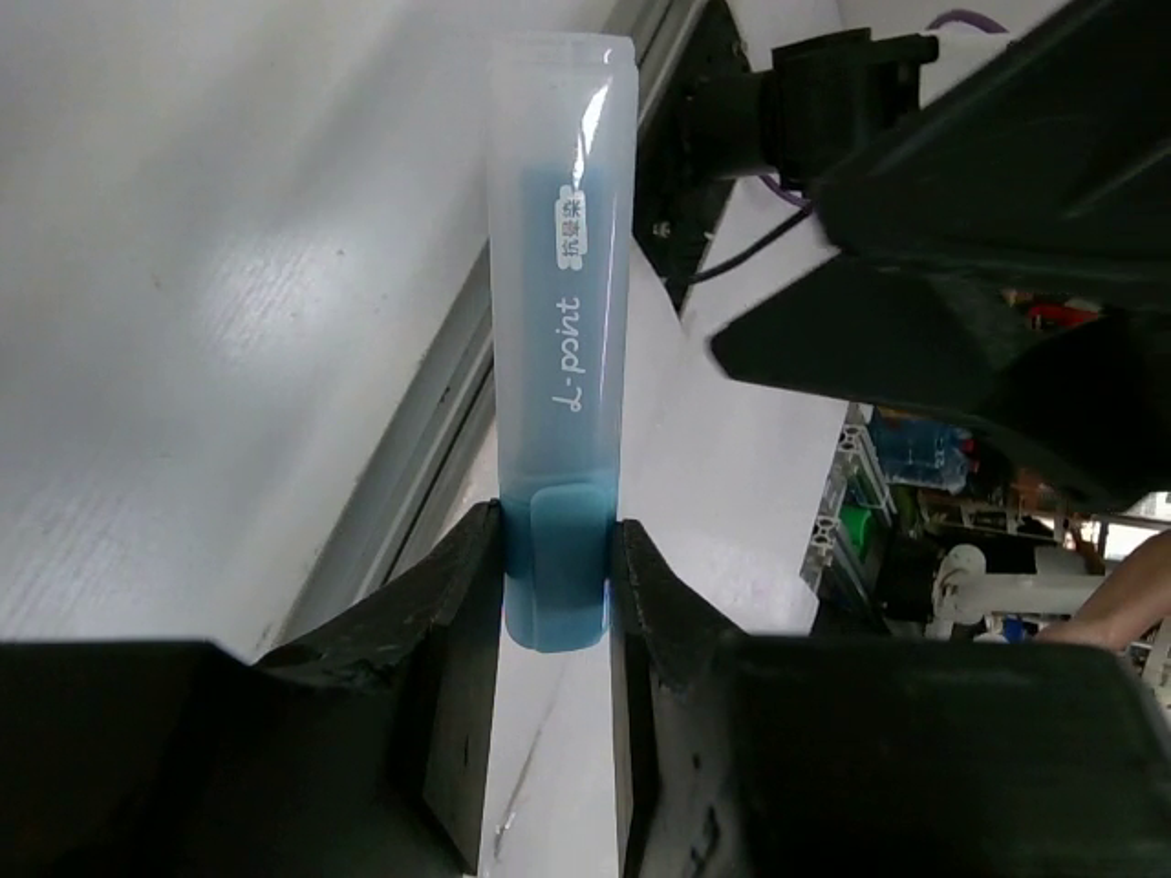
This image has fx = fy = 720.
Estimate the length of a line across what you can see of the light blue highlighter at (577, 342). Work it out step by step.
Actual size ≈ 2.2 cm
Opposite edges: (494, 340), (624, 344)
Size in pixels = sqrt((624 - 494)^2 + (344 - 340)^2) = 130 px
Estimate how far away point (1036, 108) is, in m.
0.097
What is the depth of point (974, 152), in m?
0.097
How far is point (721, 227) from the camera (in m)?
0.549
